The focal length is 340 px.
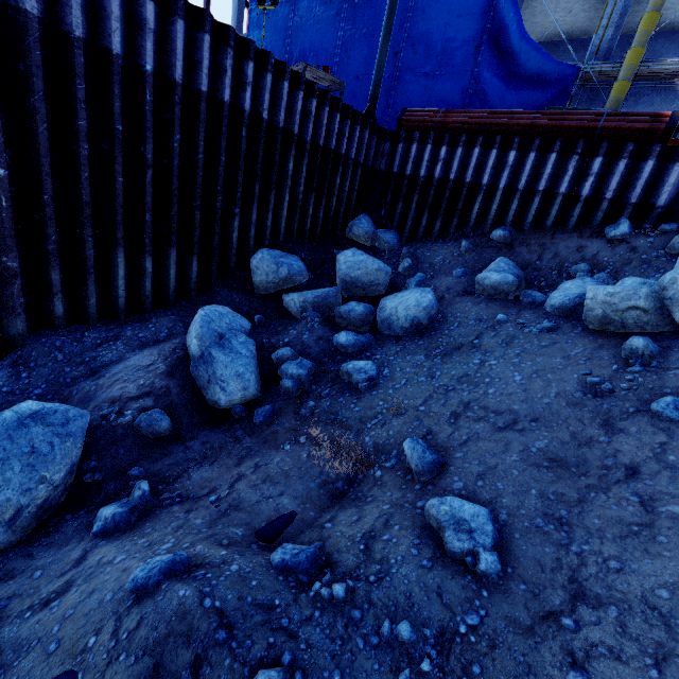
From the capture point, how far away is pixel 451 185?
33.9 feet

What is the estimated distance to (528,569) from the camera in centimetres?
261

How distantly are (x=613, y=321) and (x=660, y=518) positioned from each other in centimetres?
340

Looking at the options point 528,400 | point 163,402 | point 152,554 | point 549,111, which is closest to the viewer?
point 152,554

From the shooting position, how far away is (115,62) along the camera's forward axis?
5312mm

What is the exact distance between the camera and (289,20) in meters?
20.0

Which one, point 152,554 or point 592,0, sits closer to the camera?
point 152,554

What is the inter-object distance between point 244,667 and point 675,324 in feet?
21.0

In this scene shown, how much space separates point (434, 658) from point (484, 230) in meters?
10.1

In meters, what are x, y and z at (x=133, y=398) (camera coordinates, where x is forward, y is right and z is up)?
(5.01, -3.05, -0.87)

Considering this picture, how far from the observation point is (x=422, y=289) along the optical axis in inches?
287

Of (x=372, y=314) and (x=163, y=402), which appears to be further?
(x=372, y=314)

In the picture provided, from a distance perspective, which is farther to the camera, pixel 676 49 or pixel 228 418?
pixel 676 49

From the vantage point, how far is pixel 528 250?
29.2 ft

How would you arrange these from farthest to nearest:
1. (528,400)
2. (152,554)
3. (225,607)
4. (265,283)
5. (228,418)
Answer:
1. (265,283)
2. (228,418)
3. (528,400)
4. (152,554)
5. (225,607)

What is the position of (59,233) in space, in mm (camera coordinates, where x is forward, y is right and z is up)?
(5594, -4606, 1739)

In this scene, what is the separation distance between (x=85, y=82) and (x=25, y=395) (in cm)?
484

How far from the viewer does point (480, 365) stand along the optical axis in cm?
530

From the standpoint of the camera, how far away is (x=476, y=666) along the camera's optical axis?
216 centimetres

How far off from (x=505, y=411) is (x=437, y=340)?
95.9 inches

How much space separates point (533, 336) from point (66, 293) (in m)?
8.08

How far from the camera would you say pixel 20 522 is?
11.6ft

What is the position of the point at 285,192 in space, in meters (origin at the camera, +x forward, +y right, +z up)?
(8.87, -1.40, 3.84)
